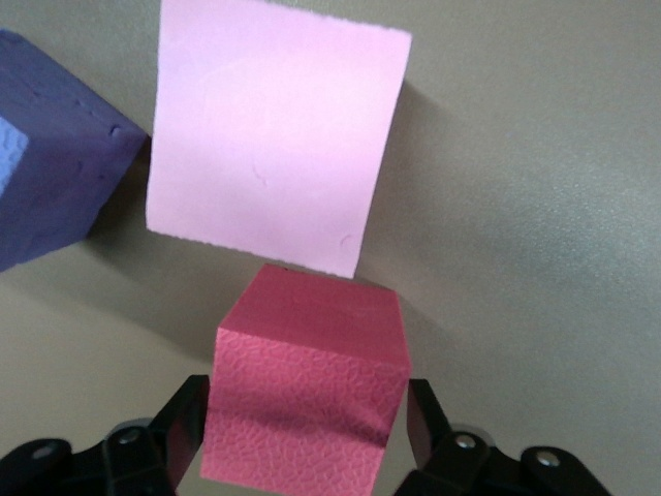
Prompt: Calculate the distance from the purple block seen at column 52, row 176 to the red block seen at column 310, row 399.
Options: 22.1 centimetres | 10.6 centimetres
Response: 10.6 centimetres

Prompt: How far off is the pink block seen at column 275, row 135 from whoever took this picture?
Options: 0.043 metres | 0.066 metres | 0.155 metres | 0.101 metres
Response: 0.101 metres

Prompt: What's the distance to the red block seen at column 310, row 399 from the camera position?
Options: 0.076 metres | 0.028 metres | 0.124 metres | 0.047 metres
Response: 0.124 metres

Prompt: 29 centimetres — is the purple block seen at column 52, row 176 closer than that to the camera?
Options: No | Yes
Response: Yes

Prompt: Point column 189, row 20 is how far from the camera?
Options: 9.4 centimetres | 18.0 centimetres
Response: 9.4 centimetres

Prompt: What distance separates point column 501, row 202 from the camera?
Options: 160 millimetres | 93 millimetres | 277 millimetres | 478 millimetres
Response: 160 millimetres

